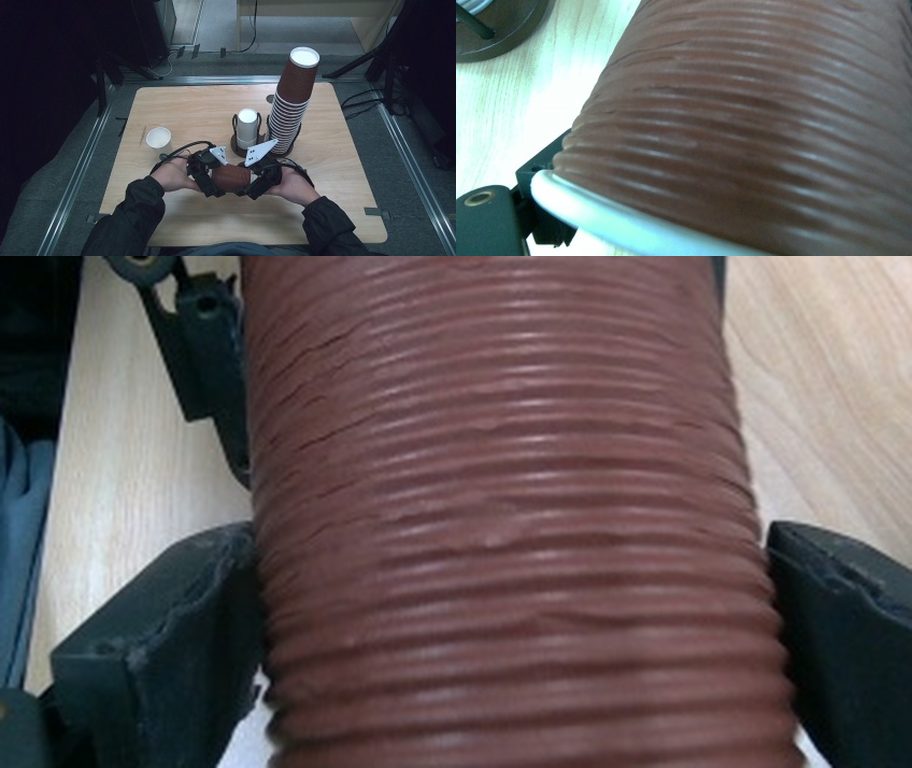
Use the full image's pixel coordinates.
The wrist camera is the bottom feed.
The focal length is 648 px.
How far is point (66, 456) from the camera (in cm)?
24.2
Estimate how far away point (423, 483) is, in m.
0.06
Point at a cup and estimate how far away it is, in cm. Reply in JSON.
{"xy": [512, 466], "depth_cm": 5.9}
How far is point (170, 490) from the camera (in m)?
0.23
